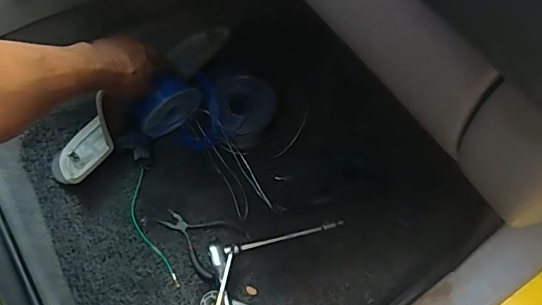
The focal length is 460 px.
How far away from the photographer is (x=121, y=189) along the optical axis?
0.675m

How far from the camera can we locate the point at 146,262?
62.7 centimetres

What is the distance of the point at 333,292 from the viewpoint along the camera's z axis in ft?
1.983

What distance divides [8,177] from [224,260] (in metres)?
0.331

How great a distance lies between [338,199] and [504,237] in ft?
0.794

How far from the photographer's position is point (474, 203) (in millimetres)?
590

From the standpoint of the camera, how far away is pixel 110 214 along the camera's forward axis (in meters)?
0.660

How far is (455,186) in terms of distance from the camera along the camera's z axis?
0.610m

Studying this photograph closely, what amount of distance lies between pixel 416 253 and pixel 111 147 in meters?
0.440

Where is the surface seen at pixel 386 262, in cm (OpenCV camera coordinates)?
(15.1, 14.5, 60.8)

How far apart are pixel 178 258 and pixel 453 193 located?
1.234 ft

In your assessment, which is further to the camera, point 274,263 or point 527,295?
point 274,263

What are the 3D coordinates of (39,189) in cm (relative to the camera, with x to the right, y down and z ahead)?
(-33.5, 5.3, 67.0)

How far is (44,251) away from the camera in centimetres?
61.0

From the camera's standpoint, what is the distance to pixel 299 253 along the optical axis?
630 millimetres

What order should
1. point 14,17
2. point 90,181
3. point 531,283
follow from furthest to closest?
point 90,181 > point 14,17 > point 531,283

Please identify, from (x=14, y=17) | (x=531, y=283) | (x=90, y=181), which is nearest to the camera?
(x=531, y=283)

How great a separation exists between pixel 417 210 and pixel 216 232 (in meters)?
0.275

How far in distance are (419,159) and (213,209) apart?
296mm

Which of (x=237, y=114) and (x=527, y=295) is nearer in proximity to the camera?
(x=527, y=295)

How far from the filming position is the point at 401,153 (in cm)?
65.3

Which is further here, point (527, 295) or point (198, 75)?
point (198, 75)

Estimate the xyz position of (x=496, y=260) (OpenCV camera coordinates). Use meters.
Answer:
(0.222, 0.106, 0.456)
